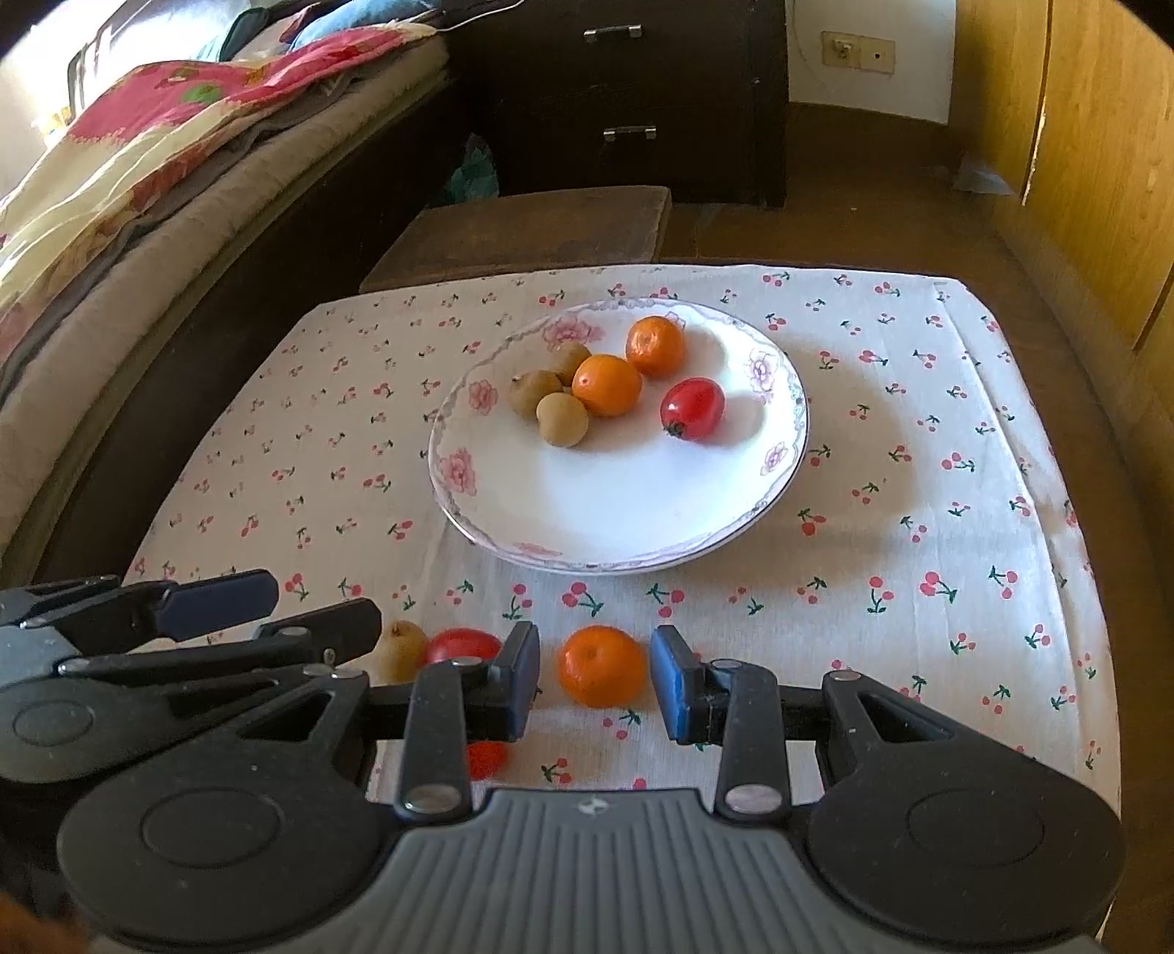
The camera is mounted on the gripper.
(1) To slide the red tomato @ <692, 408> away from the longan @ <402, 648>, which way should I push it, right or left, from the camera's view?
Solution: right
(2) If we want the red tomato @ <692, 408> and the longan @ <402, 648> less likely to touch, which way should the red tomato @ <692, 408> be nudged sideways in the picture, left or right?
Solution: right
